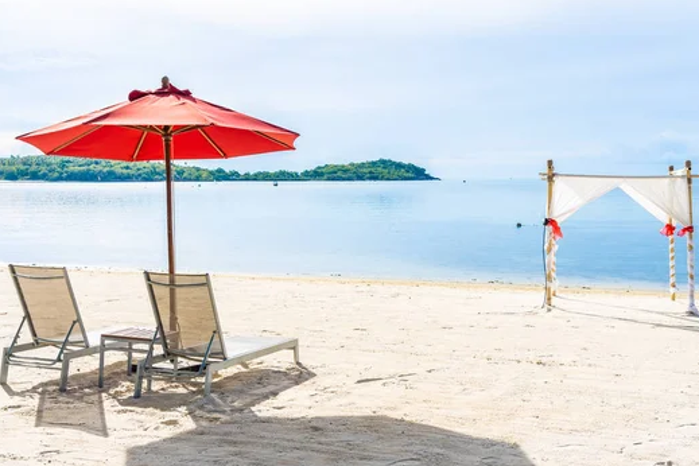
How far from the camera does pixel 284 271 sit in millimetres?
23295

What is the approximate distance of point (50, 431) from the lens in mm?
4699

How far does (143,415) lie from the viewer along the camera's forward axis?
5067 millimetres

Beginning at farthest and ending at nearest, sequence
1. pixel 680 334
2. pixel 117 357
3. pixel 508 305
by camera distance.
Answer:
pixel 508 305, pixel 680 334, pixel 117 357

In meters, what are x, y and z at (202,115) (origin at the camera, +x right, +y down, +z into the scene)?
(-0.89, -0.72, 5.11)

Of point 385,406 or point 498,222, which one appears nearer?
point 385,406

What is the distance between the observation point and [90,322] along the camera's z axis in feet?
29.5

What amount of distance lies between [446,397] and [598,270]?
19088 mm

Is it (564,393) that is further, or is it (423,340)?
(423,340)

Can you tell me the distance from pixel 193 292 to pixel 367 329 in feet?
10.9

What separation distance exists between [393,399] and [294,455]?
1.34 m

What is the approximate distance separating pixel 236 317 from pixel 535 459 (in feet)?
18.3

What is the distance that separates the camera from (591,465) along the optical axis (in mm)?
4119

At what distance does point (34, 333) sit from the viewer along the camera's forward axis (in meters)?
5.80

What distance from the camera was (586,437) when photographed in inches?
181

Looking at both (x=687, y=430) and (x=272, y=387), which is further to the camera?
(x=272, y=387)

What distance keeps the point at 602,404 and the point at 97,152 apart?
419 centimetres

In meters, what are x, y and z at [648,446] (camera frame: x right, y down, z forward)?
(1.59, 1.13, 4.43)

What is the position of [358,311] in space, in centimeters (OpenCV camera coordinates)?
(11, 90, 951)

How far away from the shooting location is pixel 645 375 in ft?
20.5

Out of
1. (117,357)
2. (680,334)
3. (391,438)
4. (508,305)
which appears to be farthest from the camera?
(508,305)

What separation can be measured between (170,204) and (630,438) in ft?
11.1

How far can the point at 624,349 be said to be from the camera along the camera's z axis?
7.32 m
